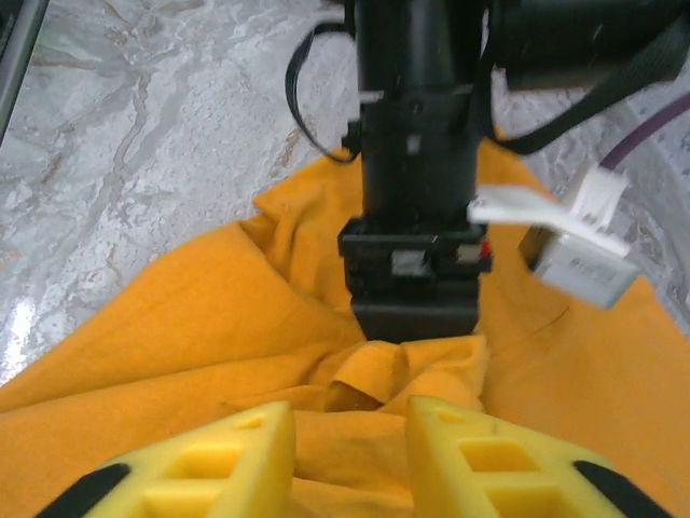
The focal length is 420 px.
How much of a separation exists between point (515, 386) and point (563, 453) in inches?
9.81

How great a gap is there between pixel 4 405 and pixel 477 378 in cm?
22.3

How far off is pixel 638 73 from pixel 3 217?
1.067 feet

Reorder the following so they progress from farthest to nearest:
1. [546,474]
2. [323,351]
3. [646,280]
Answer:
1. [646,280]
2. [323,351]
3. [546,474]

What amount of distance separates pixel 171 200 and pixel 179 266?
0.081m

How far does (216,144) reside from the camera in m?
0.329

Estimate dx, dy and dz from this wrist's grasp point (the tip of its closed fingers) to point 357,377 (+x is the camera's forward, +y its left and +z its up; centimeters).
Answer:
(10.3, -0.4, -2.0)

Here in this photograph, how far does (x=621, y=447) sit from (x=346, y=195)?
0.272m

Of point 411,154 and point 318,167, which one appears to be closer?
point 411,154

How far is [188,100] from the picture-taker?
0.343 m

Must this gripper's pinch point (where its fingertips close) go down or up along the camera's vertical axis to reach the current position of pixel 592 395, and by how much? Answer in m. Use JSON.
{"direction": "down", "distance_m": 0.067}

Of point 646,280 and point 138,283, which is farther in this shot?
point 646,280

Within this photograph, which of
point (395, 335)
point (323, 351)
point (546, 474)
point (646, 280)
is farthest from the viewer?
point (646, 280)

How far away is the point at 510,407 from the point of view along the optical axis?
28.3 cm

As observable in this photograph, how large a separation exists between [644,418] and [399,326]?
0.248 m

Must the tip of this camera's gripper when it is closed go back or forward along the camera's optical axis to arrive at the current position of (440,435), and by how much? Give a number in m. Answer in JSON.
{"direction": "back", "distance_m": 0.021}

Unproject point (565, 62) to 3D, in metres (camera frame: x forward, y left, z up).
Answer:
(0.149, -0.078, 0.071)

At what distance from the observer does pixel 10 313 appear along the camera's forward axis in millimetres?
225

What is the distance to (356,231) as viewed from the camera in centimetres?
18.7

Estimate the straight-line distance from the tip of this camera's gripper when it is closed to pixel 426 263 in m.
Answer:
0.101

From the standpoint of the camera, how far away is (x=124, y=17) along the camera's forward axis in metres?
0.372

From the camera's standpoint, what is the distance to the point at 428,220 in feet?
0.622

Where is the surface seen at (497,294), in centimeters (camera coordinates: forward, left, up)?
(33.0, -11.9, -2.7)

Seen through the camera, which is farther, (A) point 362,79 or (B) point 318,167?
(B) point 318,167

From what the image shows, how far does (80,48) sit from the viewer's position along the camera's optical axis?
338 millimetres

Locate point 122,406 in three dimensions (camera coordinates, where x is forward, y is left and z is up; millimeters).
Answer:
(200, 108, -70)

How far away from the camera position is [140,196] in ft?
0.936
